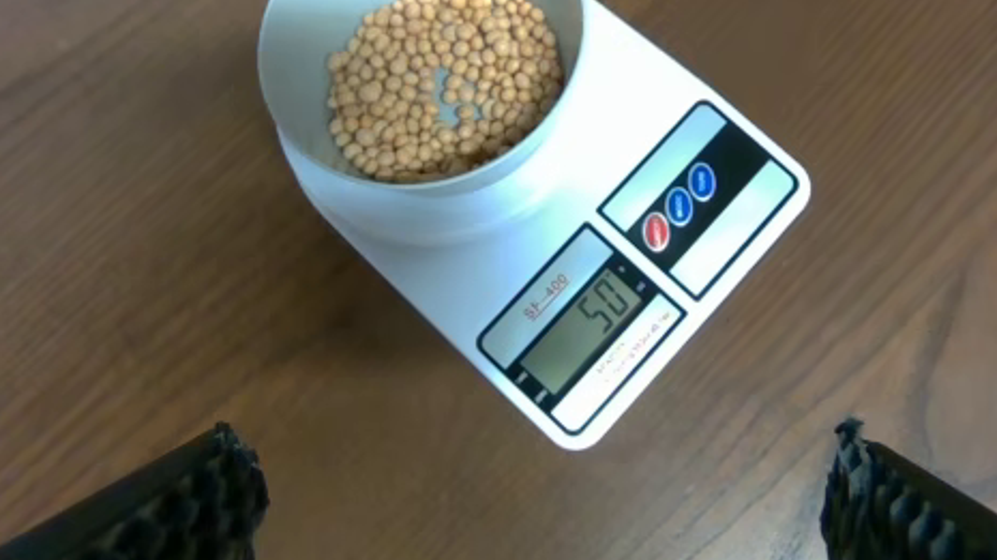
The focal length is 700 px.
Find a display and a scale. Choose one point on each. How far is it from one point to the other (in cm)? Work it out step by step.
Display: pixel (607, 303), depth ≈ 28.2 cm
Scale: pixel (569, 256), depth ≈ 28.5 cm
Difference across the image ≈ 2.4 cm
Depth difference = 28.5 - 28.2 = 0.3 cm
Distance = sqrt(difference across the image^2 + depth difference^2) = sqrt(2.4^2 + 0.3^2) = 2.4 cm
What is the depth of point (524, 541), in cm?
27.8
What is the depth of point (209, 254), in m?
0.324
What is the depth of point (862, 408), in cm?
27.9
